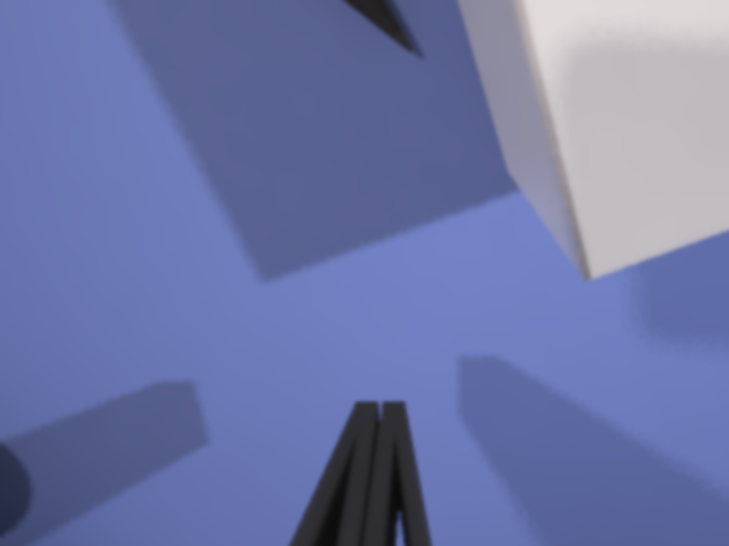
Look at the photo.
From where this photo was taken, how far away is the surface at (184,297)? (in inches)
about 4.9 in

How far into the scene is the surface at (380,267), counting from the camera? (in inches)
about 4.9 in

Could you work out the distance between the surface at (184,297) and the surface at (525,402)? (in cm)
about 7.7 cm

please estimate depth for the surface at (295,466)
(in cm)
about 14.8 cm

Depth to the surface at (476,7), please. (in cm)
about 8.3 cm

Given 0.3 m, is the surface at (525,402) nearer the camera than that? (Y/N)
Y

